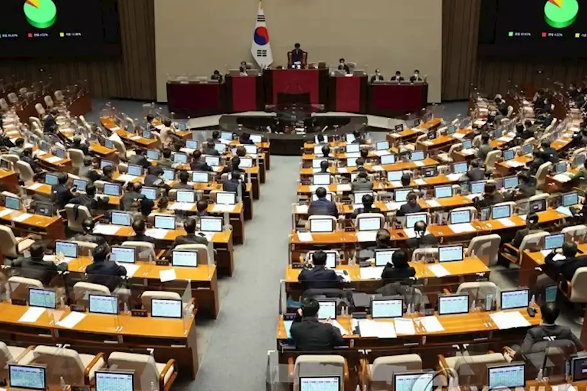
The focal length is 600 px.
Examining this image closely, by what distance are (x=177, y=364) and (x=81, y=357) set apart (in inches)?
46.0

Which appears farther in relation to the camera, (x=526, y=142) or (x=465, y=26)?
(x=465, y=26)

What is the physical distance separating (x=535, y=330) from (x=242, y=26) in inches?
675

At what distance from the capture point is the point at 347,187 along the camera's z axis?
447 inches

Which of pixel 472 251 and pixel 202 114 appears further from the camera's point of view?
pixel 202 114

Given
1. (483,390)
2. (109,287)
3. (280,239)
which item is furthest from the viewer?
(280,239)

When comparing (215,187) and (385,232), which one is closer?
(385,232)

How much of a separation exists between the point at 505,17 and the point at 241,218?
14.3m

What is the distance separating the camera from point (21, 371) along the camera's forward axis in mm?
5558

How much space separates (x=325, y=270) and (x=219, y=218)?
8.49ft

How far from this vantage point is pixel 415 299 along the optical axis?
6.80 m

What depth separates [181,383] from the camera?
6.94 meters

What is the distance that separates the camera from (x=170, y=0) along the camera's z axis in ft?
67.5

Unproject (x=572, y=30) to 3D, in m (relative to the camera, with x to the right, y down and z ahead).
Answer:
(9.54, -5.63, 20.09)

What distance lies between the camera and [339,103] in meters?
19.5

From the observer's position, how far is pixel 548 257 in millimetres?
7868

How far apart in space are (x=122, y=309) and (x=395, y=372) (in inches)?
130

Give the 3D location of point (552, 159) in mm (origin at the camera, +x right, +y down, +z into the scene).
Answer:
(5159, -727, 11801)

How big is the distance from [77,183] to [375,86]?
10.9 meters

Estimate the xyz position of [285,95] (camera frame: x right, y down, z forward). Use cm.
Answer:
(-26, -329, 1944)

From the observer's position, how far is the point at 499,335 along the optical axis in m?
6.54

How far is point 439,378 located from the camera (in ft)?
17.9

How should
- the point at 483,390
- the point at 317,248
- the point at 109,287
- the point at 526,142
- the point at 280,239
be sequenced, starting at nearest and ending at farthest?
1. the point at 483,390
2. the point at 109,287
3. the point at 317,248
4. the point at 280,239
5. the point at 526,142
